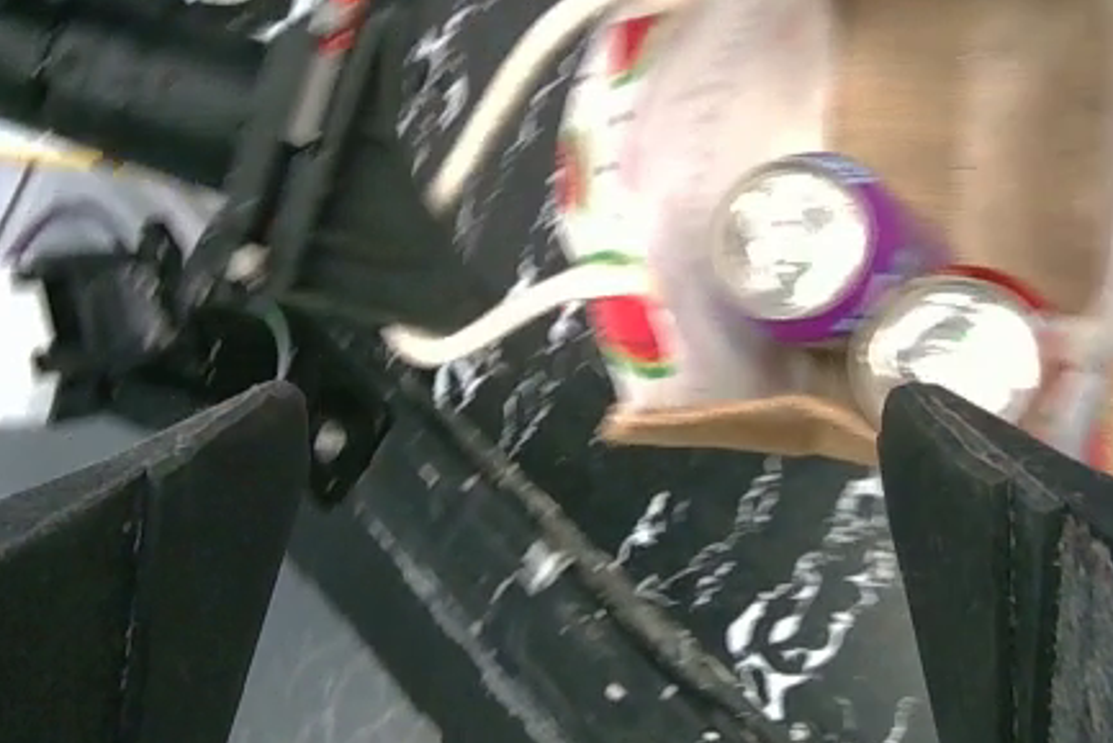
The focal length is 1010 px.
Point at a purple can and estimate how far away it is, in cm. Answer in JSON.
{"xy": [798, 245], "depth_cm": 32.9}
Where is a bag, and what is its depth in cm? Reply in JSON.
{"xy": [957, 70], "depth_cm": 42.3}
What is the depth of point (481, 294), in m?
0.371
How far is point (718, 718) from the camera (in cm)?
44.8
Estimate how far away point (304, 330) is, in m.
0.581
